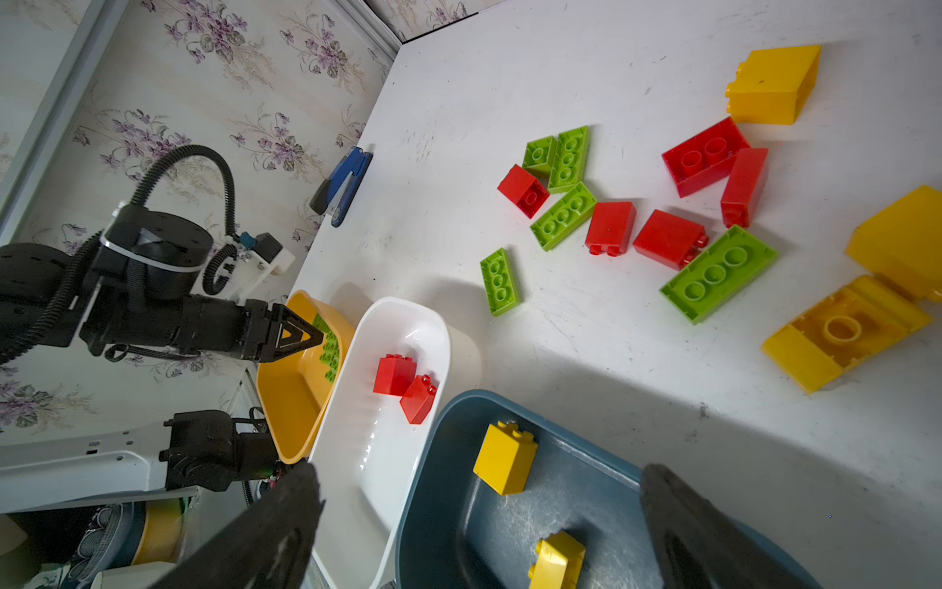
To center the gripper on the hollow yellow brick located at <847, 332>, go left or right?
Answer: right
4 centimetres forward along the gripper axis — would that still leave it short of the hollow yellow brick located at <847, 332>? Yes or no?
Answer: yes
